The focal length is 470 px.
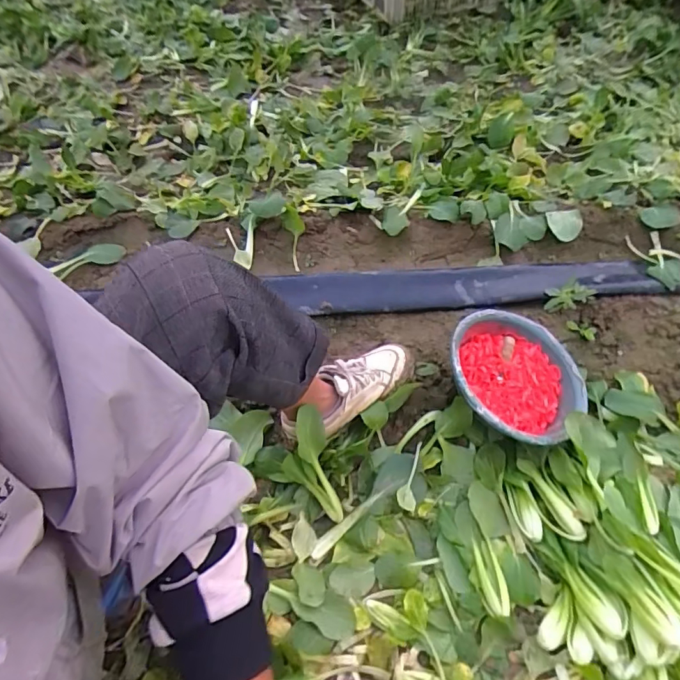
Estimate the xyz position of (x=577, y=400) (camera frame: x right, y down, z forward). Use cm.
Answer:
(39.9, 10.2, 78.4)

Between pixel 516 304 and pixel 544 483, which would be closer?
pixel 544 483

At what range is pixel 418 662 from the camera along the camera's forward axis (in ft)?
1.997

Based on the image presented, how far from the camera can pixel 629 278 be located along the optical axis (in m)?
0.970

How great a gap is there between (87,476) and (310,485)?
1.586ft

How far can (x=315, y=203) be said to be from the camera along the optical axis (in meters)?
1.101

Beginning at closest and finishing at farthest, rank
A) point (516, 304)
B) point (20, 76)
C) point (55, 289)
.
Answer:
point (55, 289), point (516, 304), point (20, 76)

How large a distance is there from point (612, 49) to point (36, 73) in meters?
1.940

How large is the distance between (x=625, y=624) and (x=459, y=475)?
26.5 centimetres

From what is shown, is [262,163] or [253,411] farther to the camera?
[262,163]

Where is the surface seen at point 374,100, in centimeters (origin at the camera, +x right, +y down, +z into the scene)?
(10.2, -71.5, 138.8)

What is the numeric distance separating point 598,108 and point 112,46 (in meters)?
1.550

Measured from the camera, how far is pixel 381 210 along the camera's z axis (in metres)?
1.010

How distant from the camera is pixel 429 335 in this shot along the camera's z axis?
35.68 inches

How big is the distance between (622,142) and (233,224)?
1.022 metres

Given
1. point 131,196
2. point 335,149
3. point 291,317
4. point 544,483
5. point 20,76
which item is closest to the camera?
point 291,317

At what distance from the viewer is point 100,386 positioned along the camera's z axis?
24.8 centimetres

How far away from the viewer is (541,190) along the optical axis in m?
1.226

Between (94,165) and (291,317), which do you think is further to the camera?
(94,165)

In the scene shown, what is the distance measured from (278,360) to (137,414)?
0.835 ft

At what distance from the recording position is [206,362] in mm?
428

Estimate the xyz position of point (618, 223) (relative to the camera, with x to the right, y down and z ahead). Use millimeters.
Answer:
(611, -256, 1022)

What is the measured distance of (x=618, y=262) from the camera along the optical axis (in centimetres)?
98.9
